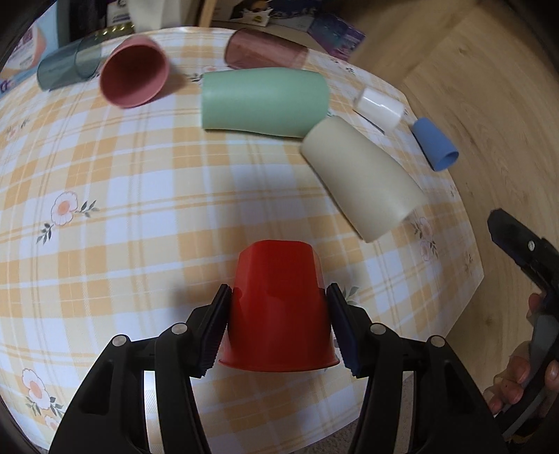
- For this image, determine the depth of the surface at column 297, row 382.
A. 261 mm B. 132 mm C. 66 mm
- B. 132 mm
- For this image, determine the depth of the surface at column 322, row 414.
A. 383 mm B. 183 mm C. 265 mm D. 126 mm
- D. 126 mm
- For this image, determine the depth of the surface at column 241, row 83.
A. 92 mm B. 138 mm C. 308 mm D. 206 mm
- B. 138 mm
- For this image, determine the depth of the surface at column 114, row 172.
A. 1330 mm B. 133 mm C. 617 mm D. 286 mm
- B. 133 mm
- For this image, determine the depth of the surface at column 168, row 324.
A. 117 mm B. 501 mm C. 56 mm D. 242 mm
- A. 117 mm
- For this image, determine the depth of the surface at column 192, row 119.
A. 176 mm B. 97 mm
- A. 176 mm
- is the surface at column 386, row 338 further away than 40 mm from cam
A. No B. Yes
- B. Yes
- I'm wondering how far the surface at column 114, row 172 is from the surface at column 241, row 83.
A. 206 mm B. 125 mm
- B. 125 mm
